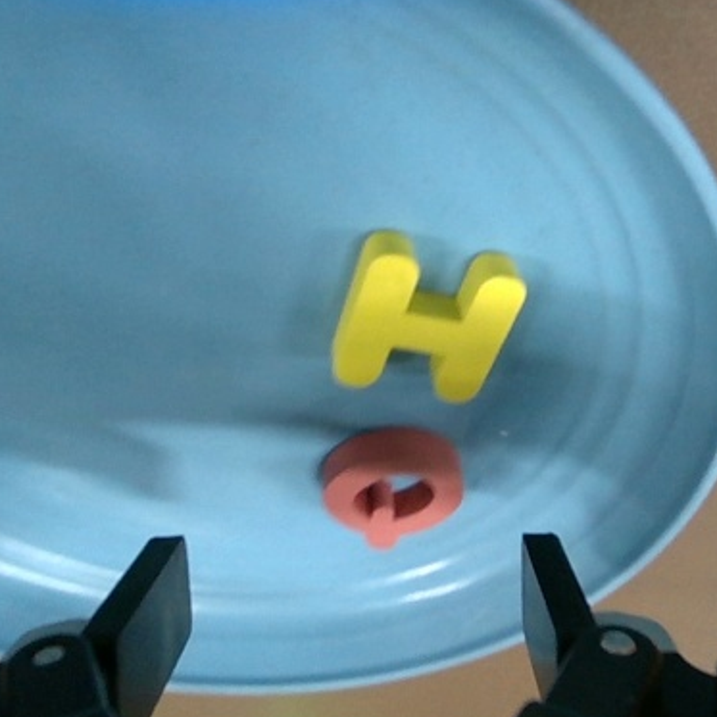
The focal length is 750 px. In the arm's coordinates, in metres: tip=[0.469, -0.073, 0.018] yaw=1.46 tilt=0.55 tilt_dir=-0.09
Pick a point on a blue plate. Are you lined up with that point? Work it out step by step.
Blue plate: pixel (74, 208)
Spot straight below the gripper: (356, 514)
Offset right in the picture: about -0.044 m
Offset up in the picture: about 0.081 m
Picture right, in the arm's axes = (cos(yaw), sin(yaw)) = (cos(1.46), sin(1.46)) = (0.111, 0.994)
Picture up, in the arm's axes = (-sin(yaw), cos(yaw)) = (-0.994, 0.111)
Move = offset right * picture right + offset up * picture up = -0.044 * (0.111, 0.994) + 0.081 * (-0.994, 0.111) = (-0.085, -0.035) m
Goal = tip + move = (0.469, -0.073) + (-0.085, -0.035) = (0.384, -0.108) m
Distance to move = sqrt((-0.085)^2 + (-0.035)^2) = 0.092 m
Lined up (within 0.02 m)? 0.092 >= 0.02, so no
